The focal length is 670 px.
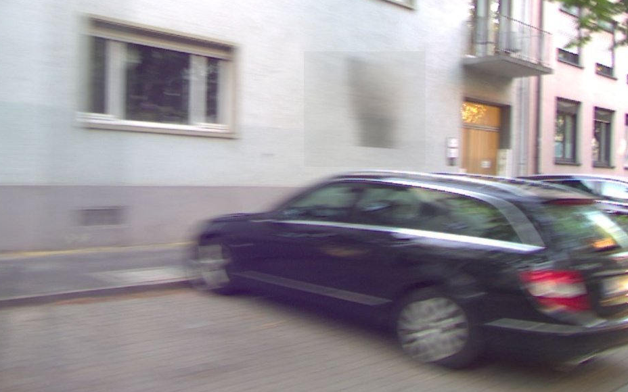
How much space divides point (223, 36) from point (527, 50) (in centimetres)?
966

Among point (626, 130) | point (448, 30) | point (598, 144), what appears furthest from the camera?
point (626, 130)

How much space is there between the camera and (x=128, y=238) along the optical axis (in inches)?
381

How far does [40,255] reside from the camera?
8.15 m

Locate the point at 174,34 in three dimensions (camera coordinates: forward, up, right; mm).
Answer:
(10461, 2481, -2203)

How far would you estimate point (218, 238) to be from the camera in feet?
23.8

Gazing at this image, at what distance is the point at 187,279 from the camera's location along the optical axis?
755cm

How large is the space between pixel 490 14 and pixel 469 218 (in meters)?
14.2

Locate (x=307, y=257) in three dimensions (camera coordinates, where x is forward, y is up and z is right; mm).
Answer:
(6292, -540, -72)

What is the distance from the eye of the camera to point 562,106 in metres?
22.4

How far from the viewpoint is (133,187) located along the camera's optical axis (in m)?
9.70

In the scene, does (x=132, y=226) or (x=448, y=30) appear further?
(x=448, y=30)

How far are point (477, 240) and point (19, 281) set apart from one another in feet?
14.2

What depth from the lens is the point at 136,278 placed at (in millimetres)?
7166

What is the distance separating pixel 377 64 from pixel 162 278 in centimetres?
865

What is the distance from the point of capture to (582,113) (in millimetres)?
23508

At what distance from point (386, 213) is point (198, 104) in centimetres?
563

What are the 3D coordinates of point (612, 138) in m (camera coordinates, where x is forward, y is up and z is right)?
(26.15, 1.97, 10.21)

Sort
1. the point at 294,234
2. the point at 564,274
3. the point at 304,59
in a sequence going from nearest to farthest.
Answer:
the point at 564,274, the point at 294,234, the point at 304,59

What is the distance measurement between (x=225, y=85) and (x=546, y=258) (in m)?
7.41

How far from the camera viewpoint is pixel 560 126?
24661mm

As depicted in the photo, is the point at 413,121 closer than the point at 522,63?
Yes

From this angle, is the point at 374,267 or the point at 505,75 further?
the point at 505,75
